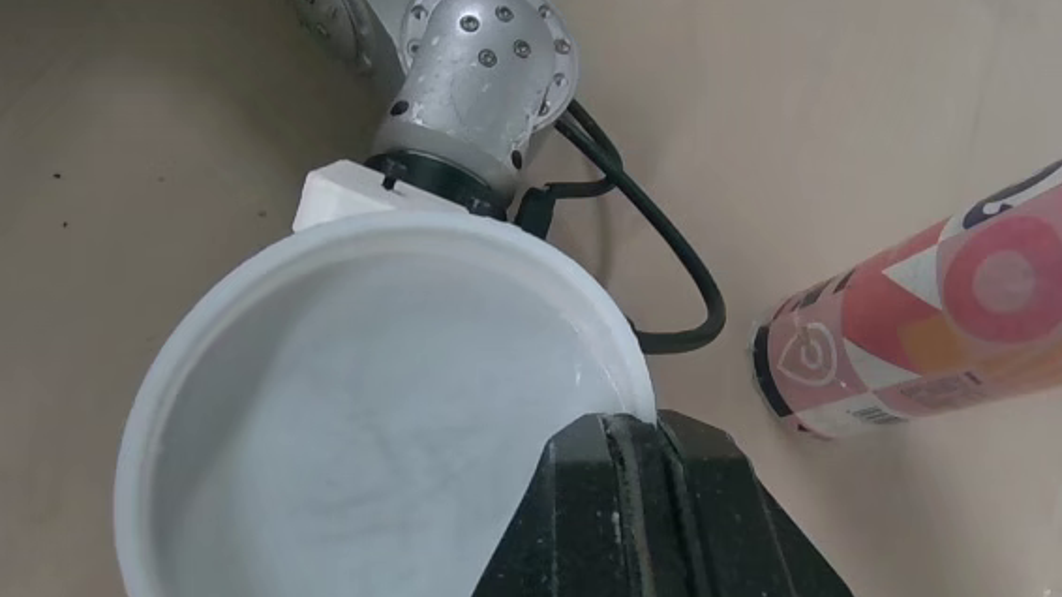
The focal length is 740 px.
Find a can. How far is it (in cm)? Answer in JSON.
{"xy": [1036, 290], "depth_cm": 19.7}
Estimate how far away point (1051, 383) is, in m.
0.218
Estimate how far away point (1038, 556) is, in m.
0.364
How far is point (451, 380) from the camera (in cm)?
10.7
